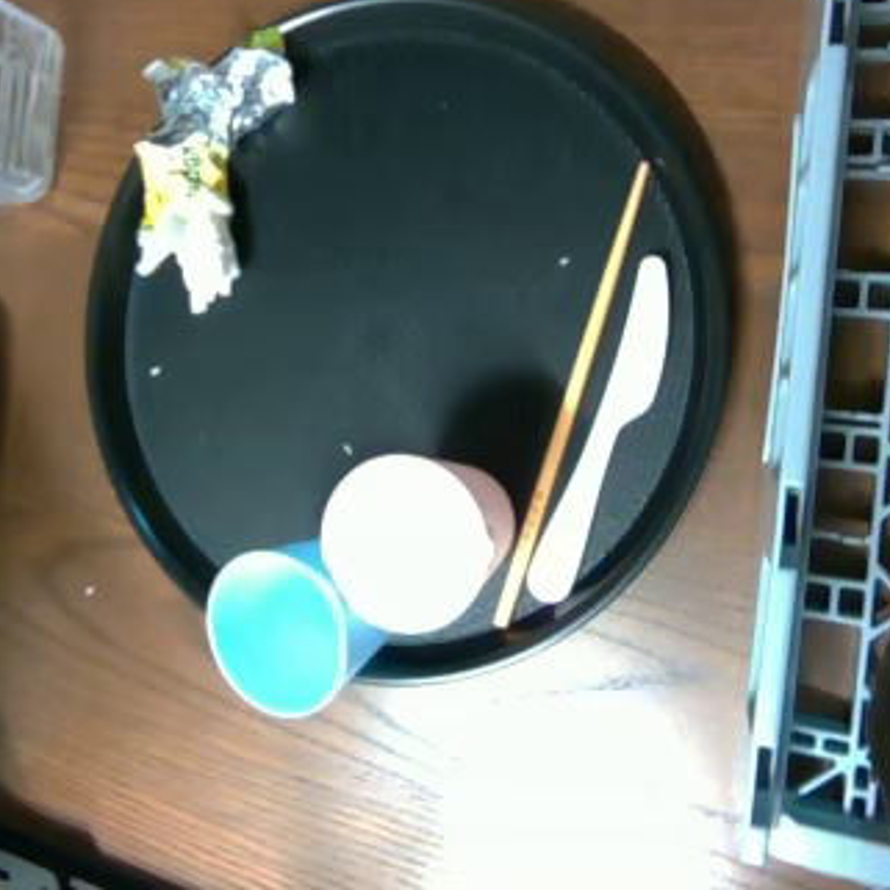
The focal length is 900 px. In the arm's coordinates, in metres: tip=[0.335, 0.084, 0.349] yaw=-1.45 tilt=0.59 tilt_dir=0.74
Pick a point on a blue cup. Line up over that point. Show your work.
Blue cup: at (295, 644)
Where the gripper would land: (687, 491)
Gap right in the picture ~ -0.174 m
Gap up in the picture ~ -0.074 m
Picture right, in the arm's axes = (cos(yaw), sin(yaw)) = (cos(-1.45), sin(-1.45)) = (0.121, -0.993)
Picture up, in the arm's axes = (-sin(yaw), cos(yaw)) = (0.993, 0.121)
Move = gap right * picture right + gap up * picture up = -0.174 * (0.121, -0.993) + (-0.074) * (0.993, 0.121) = (-0.095, 0.164) m
Goal = tip + move = (0.335, 0.084) + (-0.095, 0.164) = (0.240, 0.248) m
Length of the move = sqrt((-0.095)**2 + 0.164**2) = 0.190 m
Lined up already (within 0.02 m)? 0.190 >= 0.02, so no
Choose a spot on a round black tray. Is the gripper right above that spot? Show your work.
Round black tray: at (431, 184)
Where the gripper would land: (687, 491)
Gap right in the picture ~ -0.129 m
Gap up in the picture ~ 0.158 m
Picture right, in the arm's axes = (cos(yaw), sin(yaw)) = (cos(-1.45), sin(-1.45)) = (0.121, -0.993)
Picture up, in the arm's axes = (-sin(yaw), cos(yaw)) = (0.993, 0.121)
Move = gap right * picture right + gap up * picture up = -0.129 * (0.121, -0.993) + 0.158 * (0.993, 0.121) = (0.141, 0.147) m
Goal = tip + move = (0.335, 0.084) + (0.141, 0.147) = (0.476, 0.231) m
Length of the move = sqrt(0.141**2 + 0.147**2) = 0.204 m
Lined up (within 0.02 m)? 0.204 >= 0.02, so no
